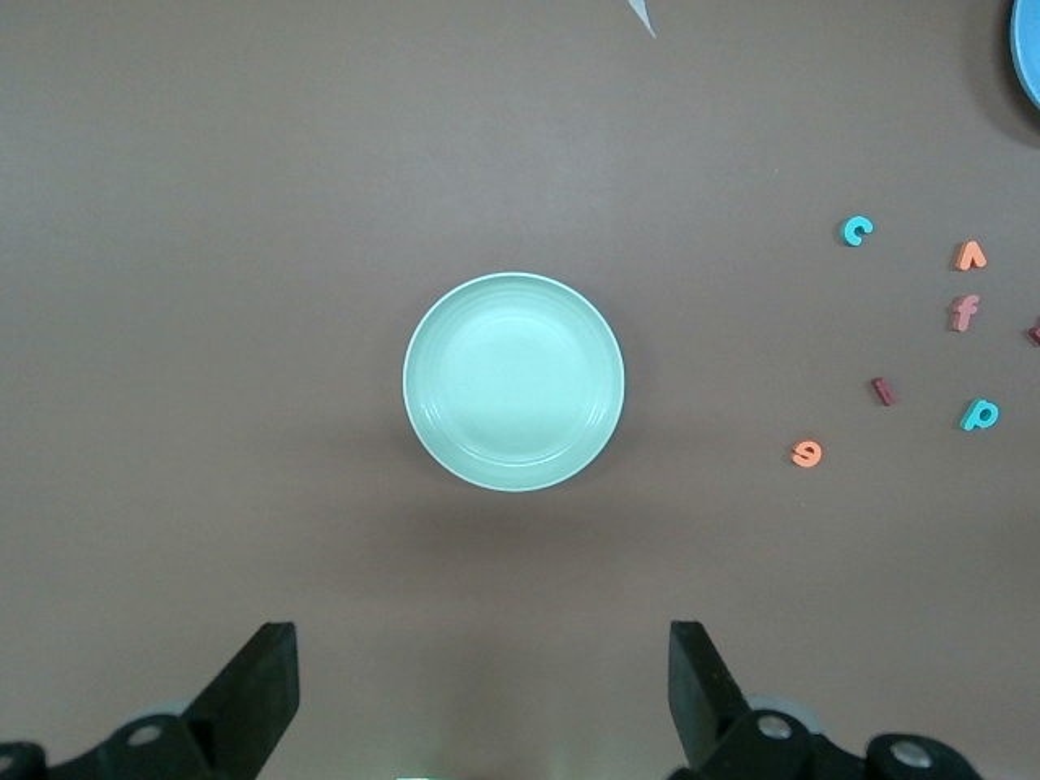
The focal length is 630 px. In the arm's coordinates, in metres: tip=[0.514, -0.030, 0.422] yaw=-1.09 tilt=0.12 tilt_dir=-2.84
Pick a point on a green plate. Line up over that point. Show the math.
Green plate: pixel (514, 369)
Going straight down, the gripper lands at: (523, 368)
Offset right in the picture ≈ -0.009 m
Offset up in the picture ≈ 0.000 m
Picture right, in the arm's axes = (cos(yaw), sin(yaw)) = (cos(-1.09), sin(-1.09)) = (0.462, -0.887)
Picture up, in the arm's axes = (-sin(yaw), cos(yaw)) = (0.887, 0.462)
Move = offset right × picture right + offset up × picture up = -0.009 × (0.462, -0.887) + 0.000 × (0.887, 0.462) = (-0.004, 0.008) m
Target = tip + move = (0.514, -0.030) + (-0.004, 0.008) = (0.510, -0.022) m
Distance to move = √((-0.004)² + 0.008²) = 0.009 m
Already lined up (within 0.02 m)? 0.009 < 0.02, so yes
